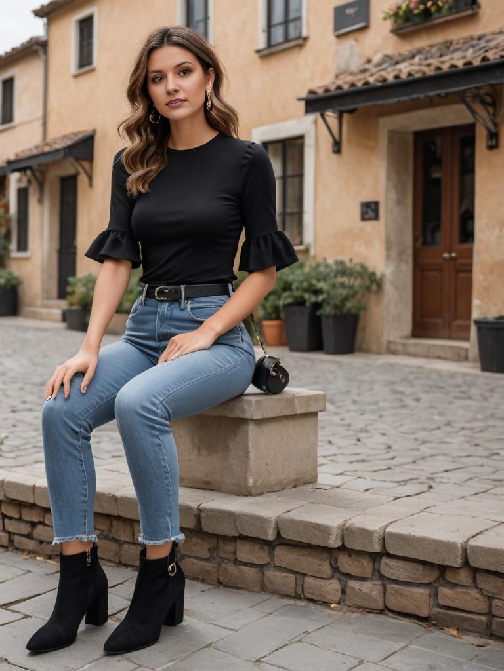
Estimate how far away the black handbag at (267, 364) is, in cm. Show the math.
Edge pixels: (245, 320), (286, 387)
True size ~ 28.1 cm
Apparent size = sqrt((286 - 245)**2 + (387 - 320)**2) = 79 px
Focal length ~ 910 px
Distance = focal length * true size / apparent size = 910 * 28.1 / 79 = 323.7 cm
